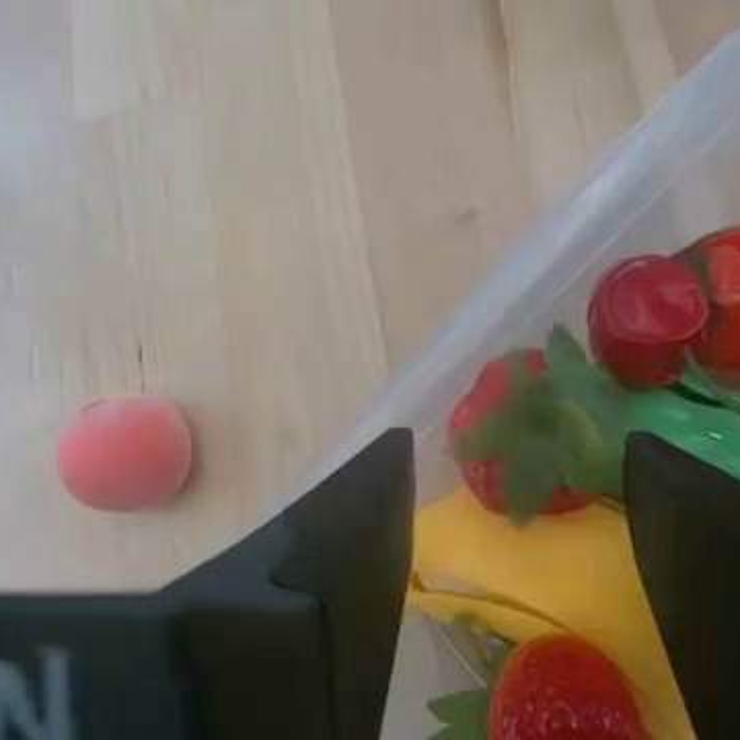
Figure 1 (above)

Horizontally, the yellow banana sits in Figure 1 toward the right.
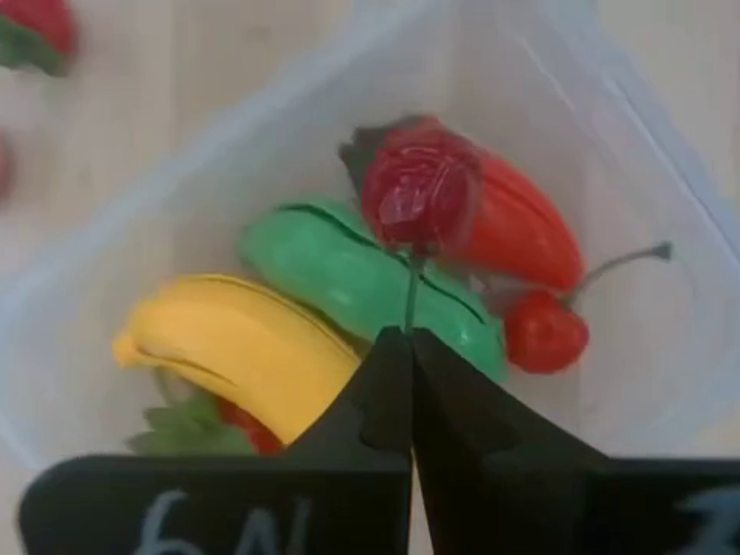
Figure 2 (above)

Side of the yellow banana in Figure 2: left.
